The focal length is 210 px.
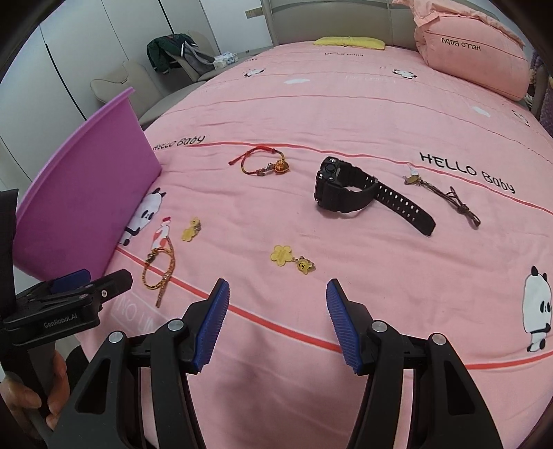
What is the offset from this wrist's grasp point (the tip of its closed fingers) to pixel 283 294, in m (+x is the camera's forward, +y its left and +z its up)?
(0.049, -0.003, -0.015)

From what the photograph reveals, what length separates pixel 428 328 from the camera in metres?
0.128

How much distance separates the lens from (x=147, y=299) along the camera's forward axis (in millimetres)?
205

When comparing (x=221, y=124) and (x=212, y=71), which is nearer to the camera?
(x=221, y=124)

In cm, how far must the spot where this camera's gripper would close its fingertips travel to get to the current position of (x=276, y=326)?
5.2

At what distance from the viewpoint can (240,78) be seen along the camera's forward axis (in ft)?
2.212

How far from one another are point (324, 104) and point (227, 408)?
516 millimetres

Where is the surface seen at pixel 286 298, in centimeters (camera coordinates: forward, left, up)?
(17.6, -0.7, -5.4)

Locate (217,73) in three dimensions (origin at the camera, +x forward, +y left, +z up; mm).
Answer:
(1060, 401, 1078)

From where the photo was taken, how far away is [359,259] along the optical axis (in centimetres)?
18.1

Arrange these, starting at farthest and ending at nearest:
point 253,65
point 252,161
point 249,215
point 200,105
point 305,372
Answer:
point 253,65, point 200,105, point 252,161, point 249,215, point 305,372

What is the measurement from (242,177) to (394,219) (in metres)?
0.203

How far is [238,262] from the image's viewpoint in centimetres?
20.8

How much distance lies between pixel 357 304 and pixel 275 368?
0.095 metres

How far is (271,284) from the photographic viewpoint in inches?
7.37

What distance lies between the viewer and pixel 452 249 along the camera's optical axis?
0.161 meters

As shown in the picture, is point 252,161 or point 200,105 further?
point 200,105

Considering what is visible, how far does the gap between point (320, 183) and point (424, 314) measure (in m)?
0.156

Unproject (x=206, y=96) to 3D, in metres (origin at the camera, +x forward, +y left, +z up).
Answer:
(0.612, 0.256, 0.497)

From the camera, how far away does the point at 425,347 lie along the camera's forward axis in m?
0.062

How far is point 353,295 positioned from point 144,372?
0.228 metres

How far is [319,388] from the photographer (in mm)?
126

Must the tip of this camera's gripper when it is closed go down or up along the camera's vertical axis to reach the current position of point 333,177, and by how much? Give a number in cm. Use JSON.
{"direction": "up", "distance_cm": 9.2}

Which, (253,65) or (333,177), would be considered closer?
(333,177)

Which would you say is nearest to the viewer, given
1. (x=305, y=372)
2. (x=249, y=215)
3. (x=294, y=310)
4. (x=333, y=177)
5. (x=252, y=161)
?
(x=305, y=372)

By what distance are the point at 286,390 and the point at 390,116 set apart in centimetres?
44.3

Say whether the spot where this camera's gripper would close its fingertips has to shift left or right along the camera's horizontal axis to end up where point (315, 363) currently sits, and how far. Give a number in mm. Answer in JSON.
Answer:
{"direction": "right", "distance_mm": 27}
